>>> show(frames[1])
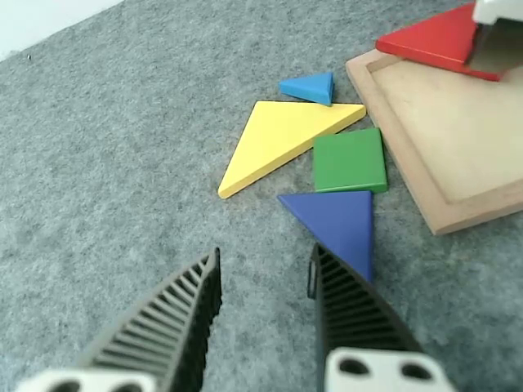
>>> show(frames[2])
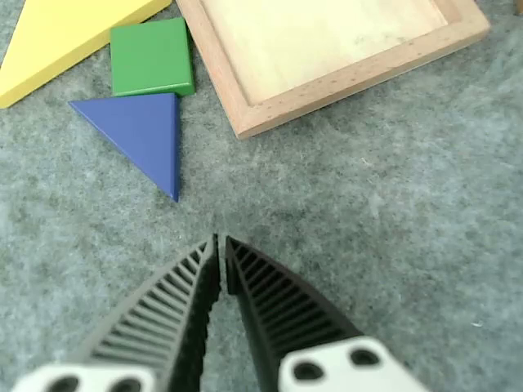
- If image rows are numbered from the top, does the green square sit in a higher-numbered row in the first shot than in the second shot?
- Yes.
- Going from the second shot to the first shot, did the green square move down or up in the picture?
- Down.
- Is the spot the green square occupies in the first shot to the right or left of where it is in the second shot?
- Right.
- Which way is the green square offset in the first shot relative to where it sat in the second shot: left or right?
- Right.
